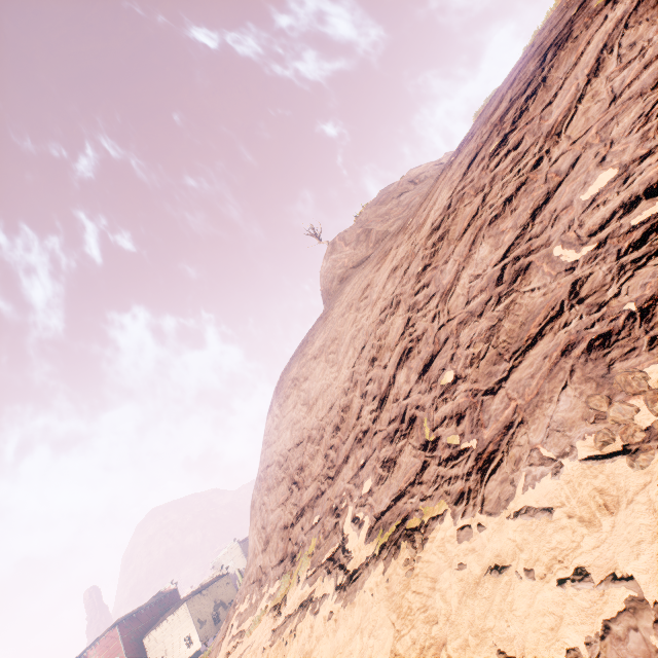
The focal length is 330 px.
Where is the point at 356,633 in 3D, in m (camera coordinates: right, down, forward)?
(0.30, 3.34, 3.61)

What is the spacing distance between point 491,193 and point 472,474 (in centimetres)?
515

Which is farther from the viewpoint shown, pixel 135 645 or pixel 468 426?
pixel 135 645

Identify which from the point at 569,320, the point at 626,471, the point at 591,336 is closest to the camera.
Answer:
the point at 626,471

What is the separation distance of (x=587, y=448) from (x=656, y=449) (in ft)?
1.52

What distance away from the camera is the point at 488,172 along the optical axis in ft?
22.0

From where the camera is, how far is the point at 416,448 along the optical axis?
523cm

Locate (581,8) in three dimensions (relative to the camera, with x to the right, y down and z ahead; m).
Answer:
(4.63, -5.88, 6.04)

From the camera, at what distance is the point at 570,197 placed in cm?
399

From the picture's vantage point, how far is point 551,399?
9.32ft

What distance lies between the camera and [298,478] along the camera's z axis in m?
12.7

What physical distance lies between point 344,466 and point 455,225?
22.2ft

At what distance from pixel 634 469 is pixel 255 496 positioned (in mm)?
17191

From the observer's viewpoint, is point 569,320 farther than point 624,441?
Yes

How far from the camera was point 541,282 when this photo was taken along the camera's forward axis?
385cm

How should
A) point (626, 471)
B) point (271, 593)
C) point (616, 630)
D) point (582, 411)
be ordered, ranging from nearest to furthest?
point (616, 630) < point (626, 471) < point (582, 411) < point (271, 593)

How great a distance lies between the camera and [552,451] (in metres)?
2.50

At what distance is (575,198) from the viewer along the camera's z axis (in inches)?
153

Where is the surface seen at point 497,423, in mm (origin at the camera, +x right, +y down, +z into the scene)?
(1768, 990, 3461)

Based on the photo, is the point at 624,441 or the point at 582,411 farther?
the point at 582,411

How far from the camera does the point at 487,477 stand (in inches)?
126

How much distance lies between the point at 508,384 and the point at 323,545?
6058mm

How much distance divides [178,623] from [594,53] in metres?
71.5
